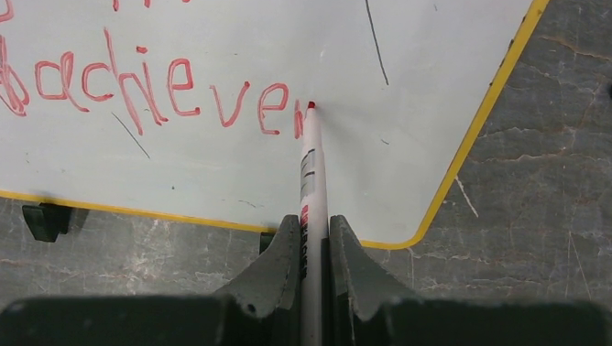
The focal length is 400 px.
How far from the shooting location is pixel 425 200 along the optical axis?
0.23 meters

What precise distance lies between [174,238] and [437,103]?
20.7cm

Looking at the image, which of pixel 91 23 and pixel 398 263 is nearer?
pixel 91 23

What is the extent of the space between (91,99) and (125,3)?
0.204 feet

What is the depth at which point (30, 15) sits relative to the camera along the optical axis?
6.95 inches

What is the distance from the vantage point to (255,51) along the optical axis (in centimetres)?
17.5

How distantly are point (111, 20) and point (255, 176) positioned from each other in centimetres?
10.5

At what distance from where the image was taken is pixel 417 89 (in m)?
0.18

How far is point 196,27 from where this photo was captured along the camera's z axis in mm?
171

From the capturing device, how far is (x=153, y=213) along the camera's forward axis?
10.63 inches

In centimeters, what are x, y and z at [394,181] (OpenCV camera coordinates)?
(5.0, 0.5, 22.1)

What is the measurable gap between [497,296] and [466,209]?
7.0 cm

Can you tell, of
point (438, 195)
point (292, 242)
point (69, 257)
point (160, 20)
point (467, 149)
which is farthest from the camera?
point (69, 257)

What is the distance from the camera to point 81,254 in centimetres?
29.0

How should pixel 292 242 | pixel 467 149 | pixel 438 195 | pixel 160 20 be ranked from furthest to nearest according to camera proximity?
pixel 438 195 → pixel 467 149 → pixel 160 20 → pixel 292 242

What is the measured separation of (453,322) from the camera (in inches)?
1.27

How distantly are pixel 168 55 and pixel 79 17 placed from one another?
39mm

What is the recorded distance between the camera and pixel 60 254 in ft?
0.95

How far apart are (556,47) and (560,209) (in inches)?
4.98

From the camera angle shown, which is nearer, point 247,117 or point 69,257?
point 247,117

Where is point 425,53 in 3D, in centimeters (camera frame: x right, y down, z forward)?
(5.1, -5.0, 16.5)

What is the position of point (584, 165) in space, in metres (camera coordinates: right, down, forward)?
(0.216, -0.006, 0.296)

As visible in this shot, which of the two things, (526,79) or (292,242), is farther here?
(526,79)
